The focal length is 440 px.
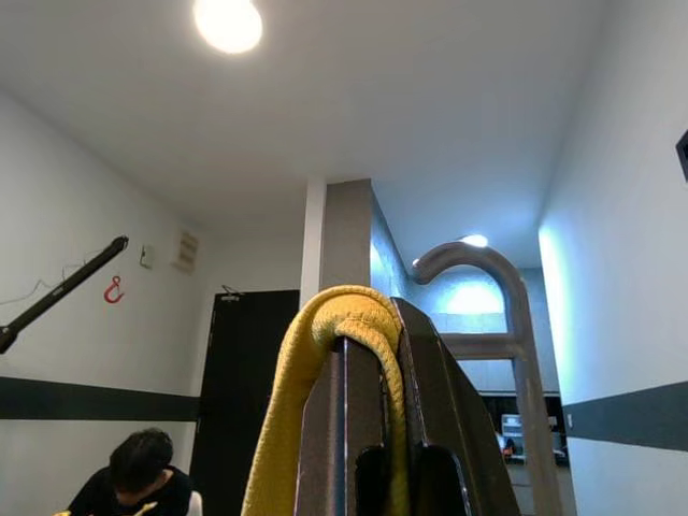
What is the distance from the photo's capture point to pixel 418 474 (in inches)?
2.58

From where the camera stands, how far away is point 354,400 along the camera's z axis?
0.069m

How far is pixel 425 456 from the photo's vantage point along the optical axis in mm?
65

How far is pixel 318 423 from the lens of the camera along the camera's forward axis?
69 mm

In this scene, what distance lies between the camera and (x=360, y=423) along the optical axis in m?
0.067

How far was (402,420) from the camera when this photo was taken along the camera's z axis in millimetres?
71

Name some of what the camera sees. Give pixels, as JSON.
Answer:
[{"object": "person", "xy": [134, 477]}]

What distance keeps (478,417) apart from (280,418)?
41 millimetres

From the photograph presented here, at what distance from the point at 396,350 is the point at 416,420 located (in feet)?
0.053

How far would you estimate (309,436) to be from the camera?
0.068m

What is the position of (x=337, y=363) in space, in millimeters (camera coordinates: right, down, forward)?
(-1, 19, 76)

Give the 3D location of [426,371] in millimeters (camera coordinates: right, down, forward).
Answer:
(14, 20, 74)

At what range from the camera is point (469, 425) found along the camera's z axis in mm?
68
